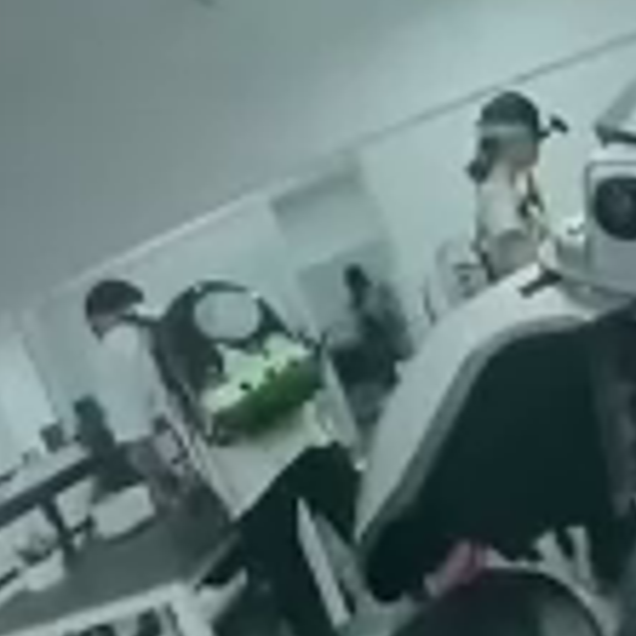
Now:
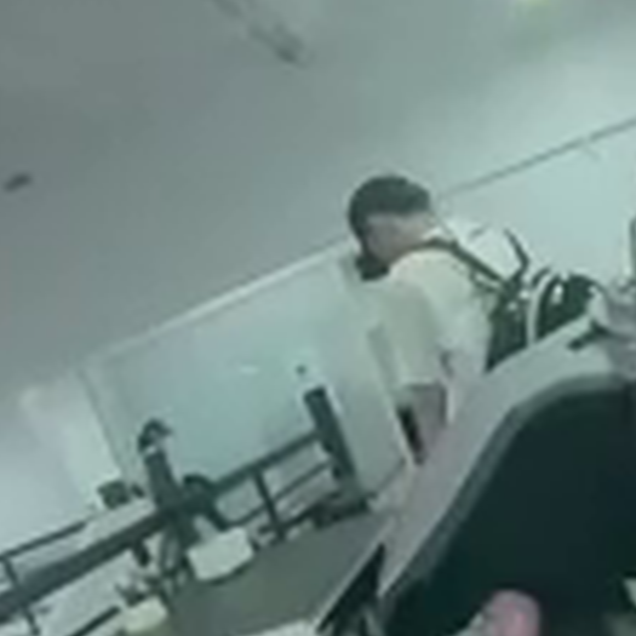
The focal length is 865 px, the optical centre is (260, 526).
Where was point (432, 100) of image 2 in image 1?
[349, 43]
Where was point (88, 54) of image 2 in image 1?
out of view
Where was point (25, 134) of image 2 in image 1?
out of view
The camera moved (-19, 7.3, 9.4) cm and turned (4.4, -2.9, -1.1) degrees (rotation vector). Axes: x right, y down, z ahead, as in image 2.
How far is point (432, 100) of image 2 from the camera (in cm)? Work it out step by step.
Match in image 1: (349, 43)
Lens distortion: too large to triangulate
Depth ≈ 486.3 cm
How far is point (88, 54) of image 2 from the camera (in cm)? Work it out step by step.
Match in image 1: out of view, so can't triangulate
Depth ≈ 413.1 cm
